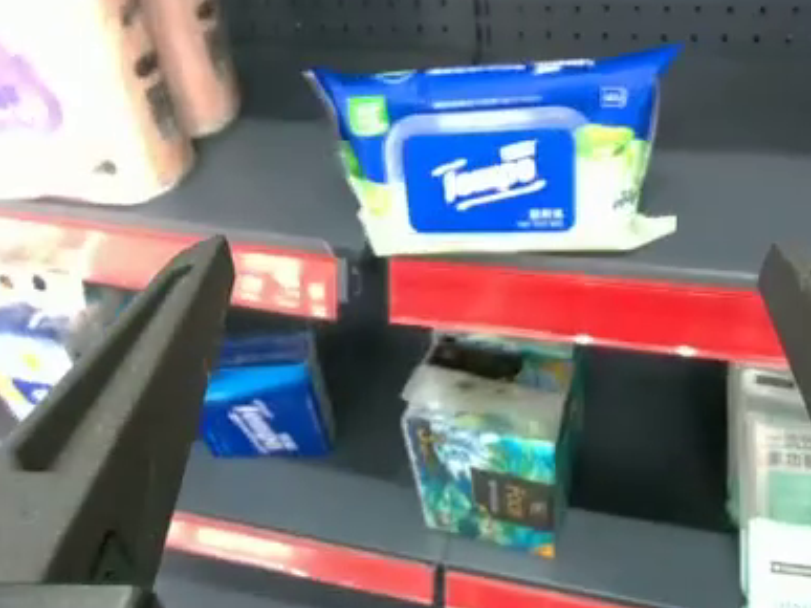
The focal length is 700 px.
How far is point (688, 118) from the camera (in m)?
0.508
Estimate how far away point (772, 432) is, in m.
0.648
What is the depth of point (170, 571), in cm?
106.2
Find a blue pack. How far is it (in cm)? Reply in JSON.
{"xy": [501, 154], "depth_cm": 37.2}
